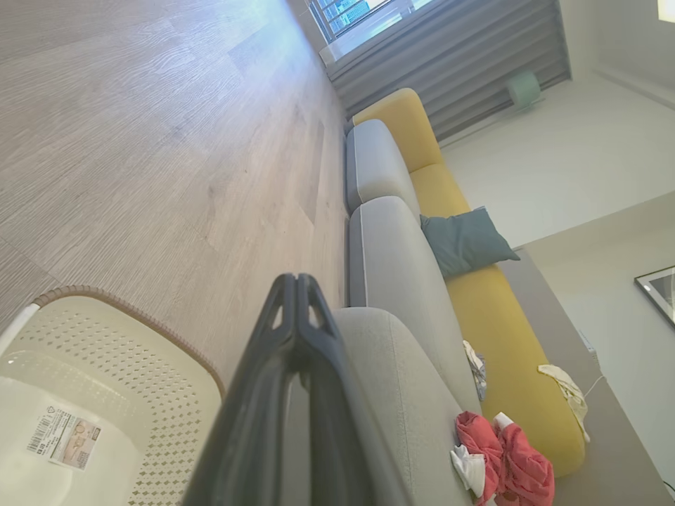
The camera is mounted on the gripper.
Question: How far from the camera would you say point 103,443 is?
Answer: 428 millimeters

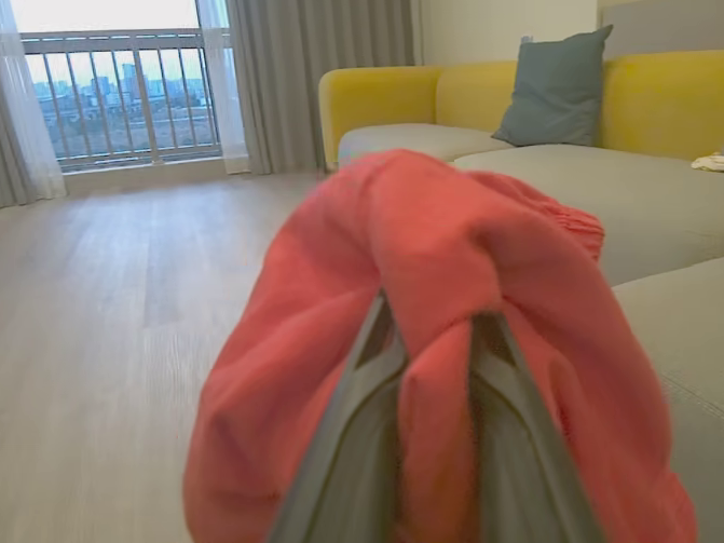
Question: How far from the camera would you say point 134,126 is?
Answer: 3621 millimeters

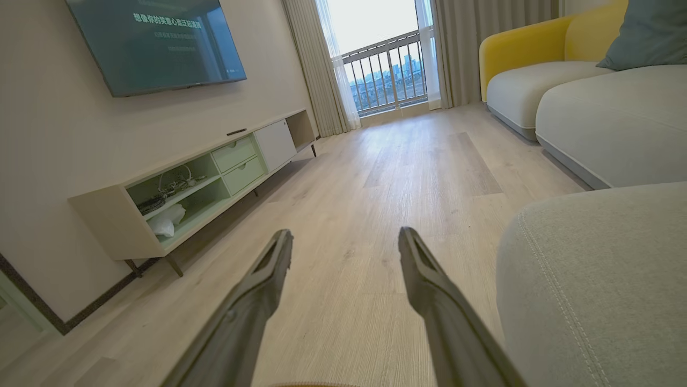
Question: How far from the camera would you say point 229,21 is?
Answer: 2344 millimeters

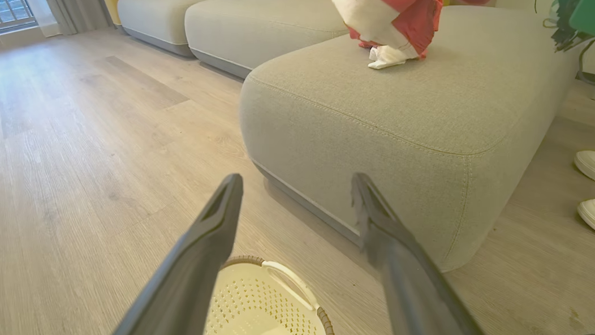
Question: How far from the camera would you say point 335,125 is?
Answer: 455 millimeters

